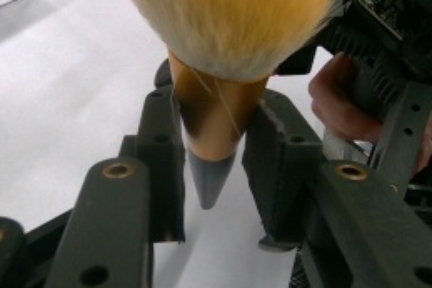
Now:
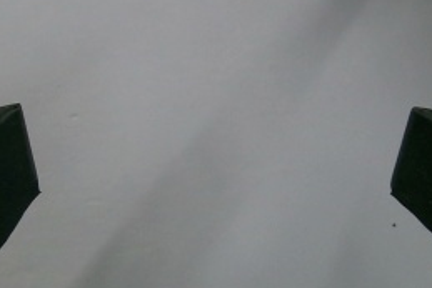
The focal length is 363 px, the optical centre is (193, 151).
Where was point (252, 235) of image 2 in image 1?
out of view
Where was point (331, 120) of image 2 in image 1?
out of view
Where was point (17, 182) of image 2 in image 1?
on the gripper
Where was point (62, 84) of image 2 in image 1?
out of view
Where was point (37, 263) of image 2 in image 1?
out of view
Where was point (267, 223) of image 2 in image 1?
out of view
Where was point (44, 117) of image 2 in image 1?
out of view
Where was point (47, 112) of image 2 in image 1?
out of view
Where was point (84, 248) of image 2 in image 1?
out of view
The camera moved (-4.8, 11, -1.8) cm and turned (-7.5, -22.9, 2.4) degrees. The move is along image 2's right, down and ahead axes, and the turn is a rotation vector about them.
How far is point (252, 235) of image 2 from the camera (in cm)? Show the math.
Match in image 1: out of view, so can't triangulate
Estimated depth ≈ 16.1 cm
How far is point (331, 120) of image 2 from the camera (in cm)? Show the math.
Match in image 1: out of view, so can't triangulate
Estimated depth ≈ 19.4 cm
